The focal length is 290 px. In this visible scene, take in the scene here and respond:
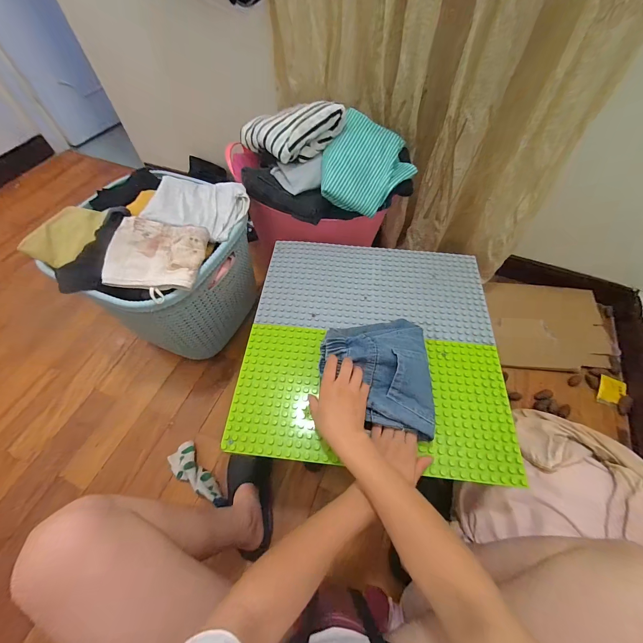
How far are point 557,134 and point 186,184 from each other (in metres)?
0.85

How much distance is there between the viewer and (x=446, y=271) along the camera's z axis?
0.69m

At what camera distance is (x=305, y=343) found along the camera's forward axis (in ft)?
1.94

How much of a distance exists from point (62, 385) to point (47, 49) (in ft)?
5.04

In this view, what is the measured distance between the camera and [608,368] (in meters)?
0.87

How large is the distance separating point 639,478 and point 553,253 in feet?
3.06

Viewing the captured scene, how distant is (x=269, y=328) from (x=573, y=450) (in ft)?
2.21

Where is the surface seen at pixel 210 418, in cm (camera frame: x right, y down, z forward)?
(-31.4, 27.6, 81.4)

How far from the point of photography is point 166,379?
856 mm

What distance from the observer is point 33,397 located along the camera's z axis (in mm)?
831

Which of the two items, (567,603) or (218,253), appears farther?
(218,253)

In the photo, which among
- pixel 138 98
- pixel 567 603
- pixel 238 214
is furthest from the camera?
pixel 138 98

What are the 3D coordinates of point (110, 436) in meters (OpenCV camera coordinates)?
(-0.573, 0.312, 0.780)

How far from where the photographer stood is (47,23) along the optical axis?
49.18 inches

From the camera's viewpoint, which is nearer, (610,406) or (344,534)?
(344,534)

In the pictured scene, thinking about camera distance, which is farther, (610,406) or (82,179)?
(82,179)

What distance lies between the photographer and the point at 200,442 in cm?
77.4

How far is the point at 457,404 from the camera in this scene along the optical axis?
1.731 feet

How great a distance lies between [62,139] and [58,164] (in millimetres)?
148

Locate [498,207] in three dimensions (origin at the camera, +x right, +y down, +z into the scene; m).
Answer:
(0.481, -0.311, 0.782)

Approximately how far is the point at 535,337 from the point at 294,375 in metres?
0.80

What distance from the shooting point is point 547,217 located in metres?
1.14

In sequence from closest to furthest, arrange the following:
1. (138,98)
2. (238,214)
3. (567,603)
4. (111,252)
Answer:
(567,603) → (111,252) → (238,214) → (138,98)
